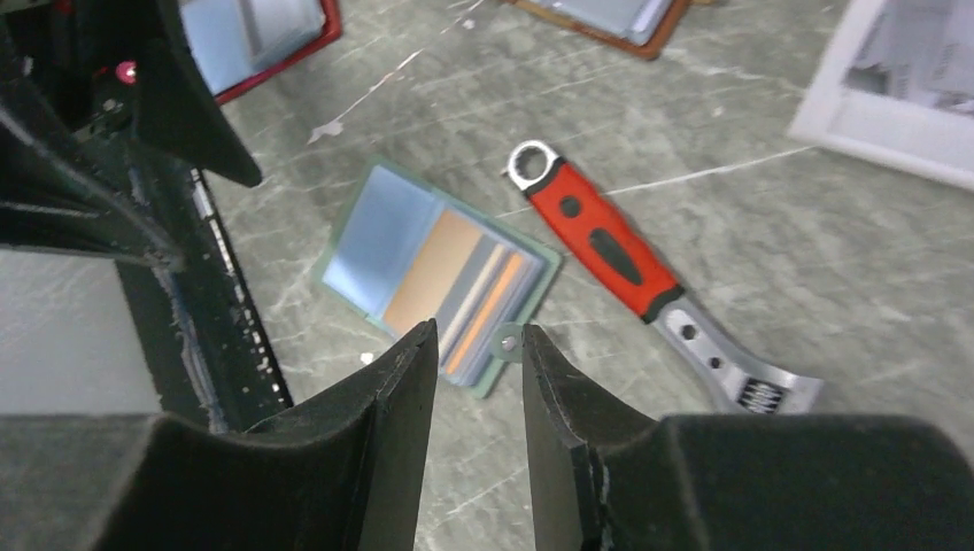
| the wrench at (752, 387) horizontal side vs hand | Right. |
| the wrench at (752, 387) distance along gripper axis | 3.8 centimetres. |
